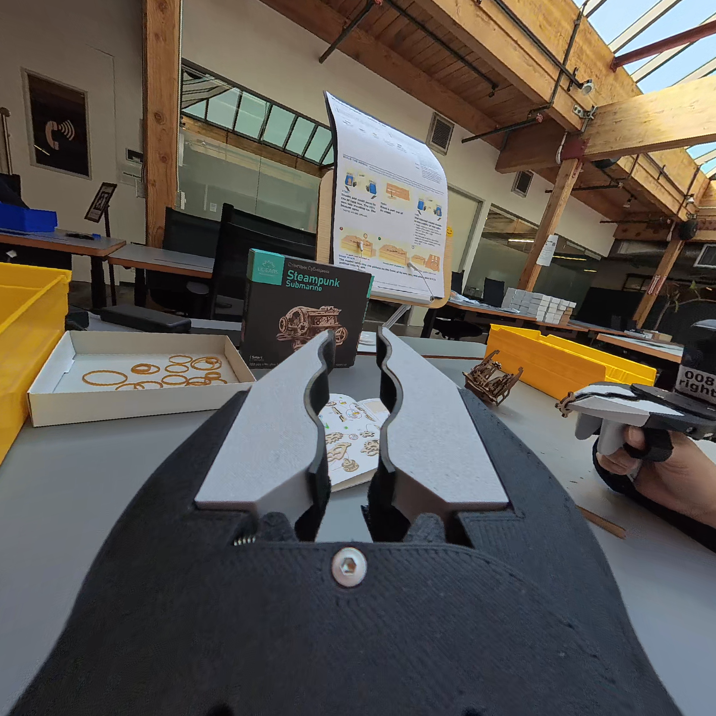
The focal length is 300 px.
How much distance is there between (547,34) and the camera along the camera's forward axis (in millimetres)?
3252

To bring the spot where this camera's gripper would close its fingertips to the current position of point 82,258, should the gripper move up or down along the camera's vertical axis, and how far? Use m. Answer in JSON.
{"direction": "up", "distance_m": 1.137}

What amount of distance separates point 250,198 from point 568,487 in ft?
14.504

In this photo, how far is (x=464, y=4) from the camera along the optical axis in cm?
274.7

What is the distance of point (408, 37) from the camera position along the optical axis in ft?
11.396

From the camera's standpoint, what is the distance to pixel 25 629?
0.455 ft

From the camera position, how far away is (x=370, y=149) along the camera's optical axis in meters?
0.608

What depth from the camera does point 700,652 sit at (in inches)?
7.72

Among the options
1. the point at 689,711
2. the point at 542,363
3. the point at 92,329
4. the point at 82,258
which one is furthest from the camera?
the point at 82,258

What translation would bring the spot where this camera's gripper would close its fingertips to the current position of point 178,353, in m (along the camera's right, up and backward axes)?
(-0.265, -0.007, -0.293)

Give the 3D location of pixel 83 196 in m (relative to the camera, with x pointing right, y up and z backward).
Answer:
(-3.078, 1.810, -3.371)

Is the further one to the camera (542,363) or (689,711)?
(542,363)

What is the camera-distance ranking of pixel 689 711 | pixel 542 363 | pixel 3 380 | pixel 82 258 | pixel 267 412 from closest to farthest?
pixel 267 412
pixel 689 711
pixel 3 380
pixel 542 363
pixel 82 258

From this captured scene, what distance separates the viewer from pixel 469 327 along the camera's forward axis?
3.218m

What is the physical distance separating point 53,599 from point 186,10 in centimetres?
458.5

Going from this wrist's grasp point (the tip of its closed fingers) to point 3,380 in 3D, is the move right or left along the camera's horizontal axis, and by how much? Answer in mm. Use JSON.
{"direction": "left", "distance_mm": 240}

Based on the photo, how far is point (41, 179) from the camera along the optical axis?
317.4 cm

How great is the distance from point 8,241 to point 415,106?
4739 millimetres

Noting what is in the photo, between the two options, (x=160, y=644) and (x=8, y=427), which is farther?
(x=8, y=427)

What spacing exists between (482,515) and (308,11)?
4906 mm

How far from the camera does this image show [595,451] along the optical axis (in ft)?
1.160

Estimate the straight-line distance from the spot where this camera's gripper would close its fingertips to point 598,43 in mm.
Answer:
5871

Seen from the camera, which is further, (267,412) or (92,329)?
(92,329)

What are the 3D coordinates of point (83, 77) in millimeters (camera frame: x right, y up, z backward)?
(-2793, 2854, -3055)

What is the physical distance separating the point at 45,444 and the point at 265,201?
14.239ft

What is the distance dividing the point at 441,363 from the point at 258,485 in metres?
0.680

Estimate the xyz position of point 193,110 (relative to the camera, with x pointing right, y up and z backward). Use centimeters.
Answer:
(-191.9, 288.4, -350.1)
